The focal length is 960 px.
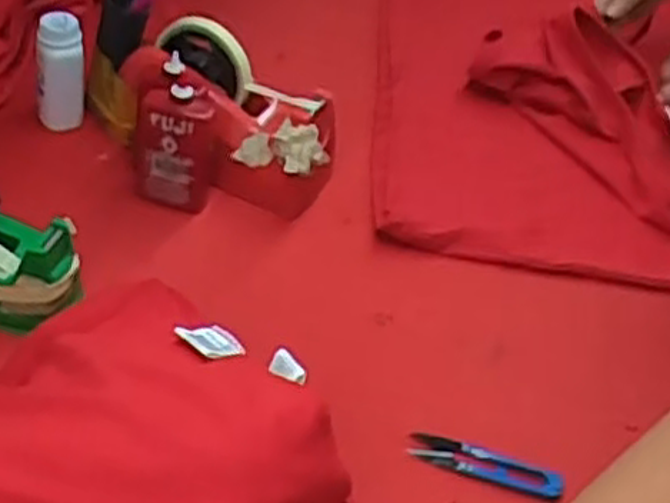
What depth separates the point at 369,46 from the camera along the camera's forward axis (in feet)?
3.201

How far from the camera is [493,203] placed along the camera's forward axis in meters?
0.870

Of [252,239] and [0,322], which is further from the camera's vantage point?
[252,239]

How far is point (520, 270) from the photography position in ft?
2.657

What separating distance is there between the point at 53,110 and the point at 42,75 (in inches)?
1.45

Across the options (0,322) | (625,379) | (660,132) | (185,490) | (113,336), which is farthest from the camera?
(660,132)

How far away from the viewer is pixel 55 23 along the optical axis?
2.548 ft

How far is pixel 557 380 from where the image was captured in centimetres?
76.1

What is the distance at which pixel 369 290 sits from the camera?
764 mm

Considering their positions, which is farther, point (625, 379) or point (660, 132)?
point (660, 132)

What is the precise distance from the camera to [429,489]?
2.101 feet

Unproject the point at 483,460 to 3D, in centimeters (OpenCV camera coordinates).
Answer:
(10.0, 14.1, 65.5)

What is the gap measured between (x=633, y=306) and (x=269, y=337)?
302 mm

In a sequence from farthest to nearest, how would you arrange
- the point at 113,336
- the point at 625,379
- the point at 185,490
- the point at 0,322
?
the point at 625,379 > the point at 0,322 > the point at 113,336 > the point at 185,490

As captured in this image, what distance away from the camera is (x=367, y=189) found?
812 millimetres

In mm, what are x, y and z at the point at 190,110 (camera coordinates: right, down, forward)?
(-109, -107, 725)

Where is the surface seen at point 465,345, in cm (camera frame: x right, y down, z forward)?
(10.1, 7.3, 75.5)

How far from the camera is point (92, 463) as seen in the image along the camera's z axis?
473 mm

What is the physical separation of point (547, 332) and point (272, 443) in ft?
1.122

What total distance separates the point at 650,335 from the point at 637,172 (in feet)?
0.646

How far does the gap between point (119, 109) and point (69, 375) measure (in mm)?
356

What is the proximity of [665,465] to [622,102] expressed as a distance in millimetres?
646

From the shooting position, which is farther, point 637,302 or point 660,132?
point 660,132
